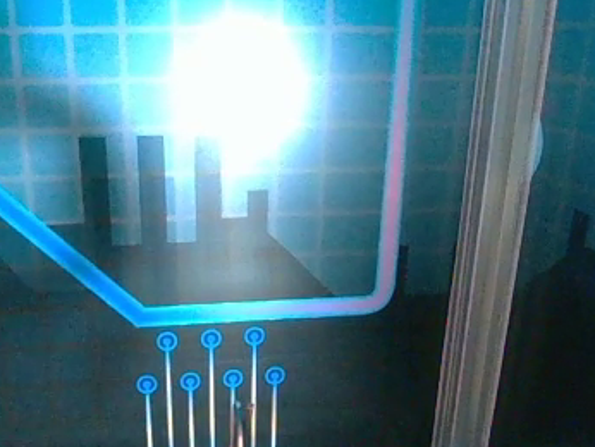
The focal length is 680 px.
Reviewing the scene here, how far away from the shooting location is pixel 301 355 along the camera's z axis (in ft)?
1.892

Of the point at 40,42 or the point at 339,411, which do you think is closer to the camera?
the point at 40,42

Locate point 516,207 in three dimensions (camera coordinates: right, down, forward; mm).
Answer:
(168, -12, 540)

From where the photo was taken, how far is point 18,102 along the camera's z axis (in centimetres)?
46.9

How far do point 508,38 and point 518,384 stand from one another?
27.0 cm

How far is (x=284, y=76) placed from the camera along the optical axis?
20.01 inches

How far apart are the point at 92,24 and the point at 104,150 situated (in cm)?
8.8

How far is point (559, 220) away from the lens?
50.1cm

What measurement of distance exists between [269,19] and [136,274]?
21.6cm

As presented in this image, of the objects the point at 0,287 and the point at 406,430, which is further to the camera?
the point at 406,430

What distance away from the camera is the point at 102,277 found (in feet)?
1.699

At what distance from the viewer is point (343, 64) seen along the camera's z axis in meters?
0.516

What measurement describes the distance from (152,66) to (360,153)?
173 mm

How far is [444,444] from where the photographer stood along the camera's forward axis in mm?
616

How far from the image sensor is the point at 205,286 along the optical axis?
0.540 meters

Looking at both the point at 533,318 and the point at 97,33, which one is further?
the point at 533,318

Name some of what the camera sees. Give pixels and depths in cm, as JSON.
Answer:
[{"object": "ribbed aluminium post", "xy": [513, 157], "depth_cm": 53.1}, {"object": "glossy blue printed wall", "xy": [23, 105], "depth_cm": 47.1}]

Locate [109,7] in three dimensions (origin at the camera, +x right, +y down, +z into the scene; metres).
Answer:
(-0.132, -0.150, 0.467)
